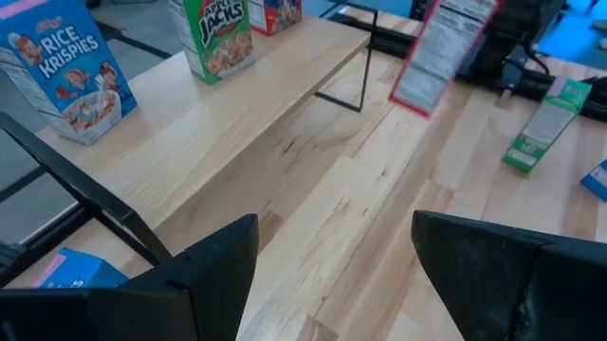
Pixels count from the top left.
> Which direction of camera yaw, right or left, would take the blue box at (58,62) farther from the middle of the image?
right
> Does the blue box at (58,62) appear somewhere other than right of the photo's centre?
yes
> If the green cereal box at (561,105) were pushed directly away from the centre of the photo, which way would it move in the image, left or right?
right
